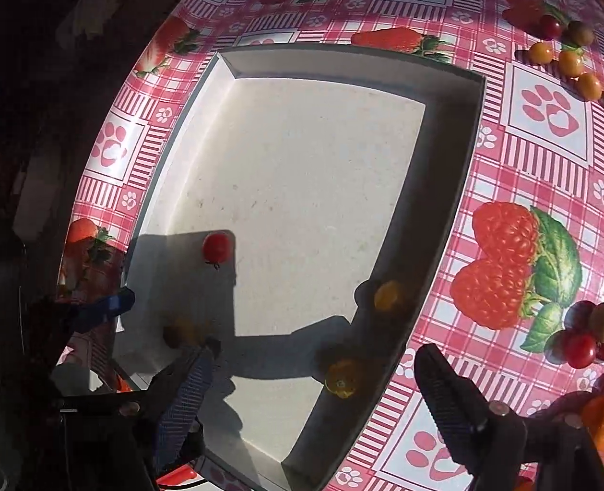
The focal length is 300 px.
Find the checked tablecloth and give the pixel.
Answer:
(556, 115)

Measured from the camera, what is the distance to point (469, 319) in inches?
5.83

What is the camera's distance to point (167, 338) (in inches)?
7.59

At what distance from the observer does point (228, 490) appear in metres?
0.18

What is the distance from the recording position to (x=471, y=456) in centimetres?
5.8

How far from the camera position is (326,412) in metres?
0.17

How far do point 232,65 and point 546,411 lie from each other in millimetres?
362

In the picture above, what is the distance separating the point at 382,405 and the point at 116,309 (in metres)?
0.20

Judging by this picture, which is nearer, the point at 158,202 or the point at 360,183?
the point at 360,183

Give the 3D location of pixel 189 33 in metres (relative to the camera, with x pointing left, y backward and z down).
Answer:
(0.133, -0.261, -0.250)

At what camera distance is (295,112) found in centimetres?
20.8

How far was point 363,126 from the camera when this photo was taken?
187 millimetres

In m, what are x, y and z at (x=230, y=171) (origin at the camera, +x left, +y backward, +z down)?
(0.056, -0.222, -0.058)

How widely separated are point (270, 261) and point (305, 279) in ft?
0.09

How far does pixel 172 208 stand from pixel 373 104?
179 millimetres

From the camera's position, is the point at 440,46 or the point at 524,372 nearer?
the point at 524,372

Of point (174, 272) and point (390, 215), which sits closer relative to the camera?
point (390, 215)

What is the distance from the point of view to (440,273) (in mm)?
158
